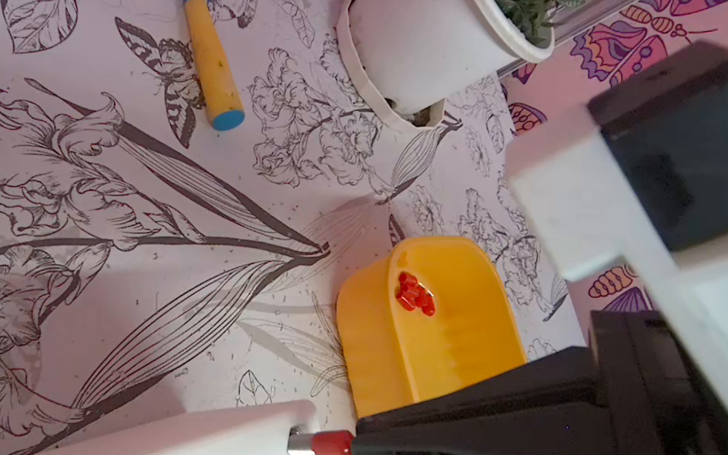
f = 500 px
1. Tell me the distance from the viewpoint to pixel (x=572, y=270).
Approximately 0.126 m.
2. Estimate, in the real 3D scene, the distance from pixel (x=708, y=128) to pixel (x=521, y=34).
Approximately 0.385 m.
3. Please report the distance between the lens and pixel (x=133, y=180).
About 0.292 m.
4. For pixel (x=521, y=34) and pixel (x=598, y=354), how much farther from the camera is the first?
About 0.297 m further away.
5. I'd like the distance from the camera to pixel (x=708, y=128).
Depth: 0.112 m.
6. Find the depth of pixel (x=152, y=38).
Looks like 0.337 m.
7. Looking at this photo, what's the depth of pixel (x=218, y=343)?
I'd say 0.307 m.
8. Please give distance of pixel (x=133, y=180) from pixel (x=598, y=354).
~0.254 m
